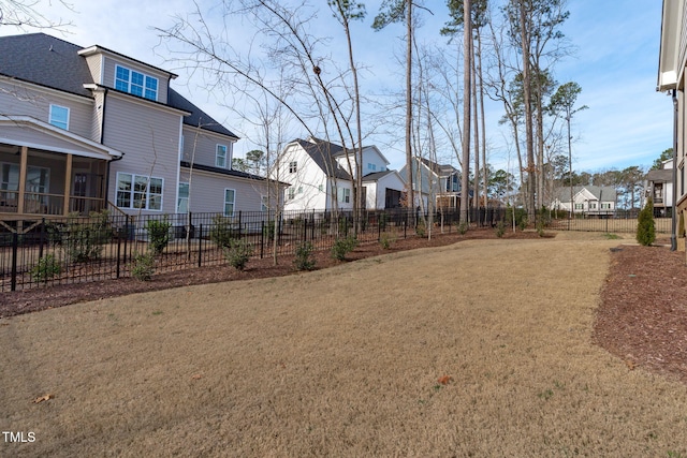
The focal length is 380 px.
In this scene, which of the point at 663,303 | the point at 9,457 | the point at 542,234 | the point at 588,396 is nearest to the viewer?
the point at 9,457

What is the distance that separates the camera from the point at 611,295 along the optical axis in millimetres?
5324

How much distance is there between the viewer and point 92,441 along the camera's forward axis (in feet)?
8.00

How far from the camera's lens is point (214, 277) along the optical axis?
7910 millimetres

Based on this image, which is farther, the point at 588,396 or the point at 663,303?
the point at 663,303

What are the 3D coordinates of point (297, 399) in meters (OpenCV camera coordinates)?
(-0.35, 1.32, 2.93)

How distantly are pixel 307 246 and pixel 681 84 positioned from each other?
31.9ft

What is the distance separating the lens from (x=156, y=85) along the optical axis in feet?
56.9

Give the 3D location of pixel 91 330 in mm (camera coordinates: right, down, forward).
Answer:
(-3109, 1259, 4672)

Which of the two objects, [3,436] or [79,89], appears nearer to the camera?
[3,436]

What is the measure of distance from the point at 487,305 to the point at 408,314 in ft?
3.84

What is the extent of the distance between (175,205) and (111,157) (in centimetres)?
361

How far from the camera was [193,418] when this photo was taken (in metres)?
2.68

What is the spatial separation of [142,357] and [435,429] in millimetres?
2922

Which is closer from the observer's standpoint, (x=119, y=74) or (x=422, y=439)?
(x=422, y=439)

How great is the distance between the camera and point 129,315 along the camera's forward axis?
209 inches

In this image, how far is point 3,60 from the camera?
13.8 meters

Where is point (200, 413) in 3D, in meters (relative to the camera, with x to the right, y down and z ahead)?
(-1.04, 1.34, 2.75)

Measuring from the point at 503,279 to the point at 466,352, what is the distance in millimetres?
3324

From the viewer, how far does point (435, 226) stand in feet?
56.1

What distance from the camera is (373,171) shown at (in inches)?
1321

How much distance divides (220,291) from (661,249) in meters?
9.66

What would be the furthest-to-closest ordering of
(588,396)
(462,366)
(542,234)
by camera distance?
1. (542,234)
2. (462,366)
3. (588,396)
